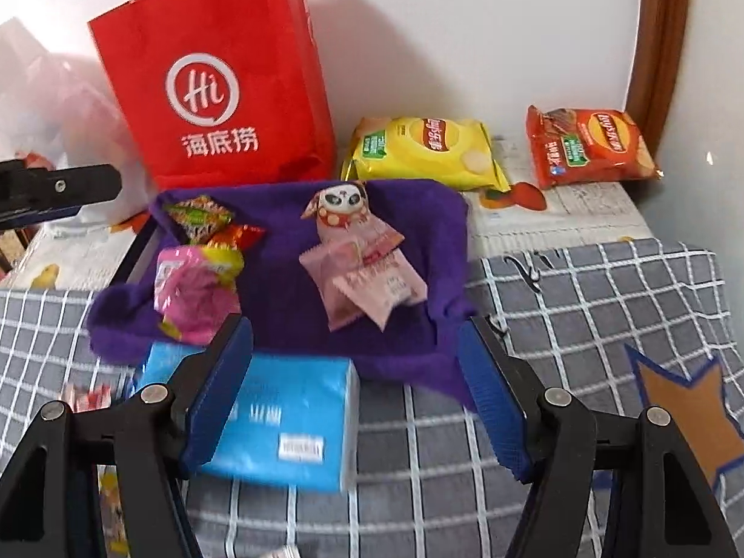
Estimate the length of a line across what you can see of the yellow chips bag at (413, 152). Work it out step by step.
Actual size: about 16.7 cm
Edges: (350, 149), (492, 157)
Apparent size = sqrt((492 - 350)^2 + (157 - 149)^2) = 142 px
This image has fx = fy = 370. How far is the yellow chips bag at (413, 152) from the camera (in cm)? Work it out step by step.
Distance = focal length * actual size / apparent size = 370 * 16.7 / 142 = 43.5 cm
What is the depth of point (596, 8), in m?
0.368
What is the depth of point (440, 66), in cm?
45.1
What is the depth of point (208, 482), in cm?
21.4
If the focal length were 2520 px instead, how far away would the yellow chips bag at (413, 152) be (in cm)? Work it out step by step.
Distance = focal length * actual size / apparent size = 2520 * 16.7 / 142 = 296.4 cm
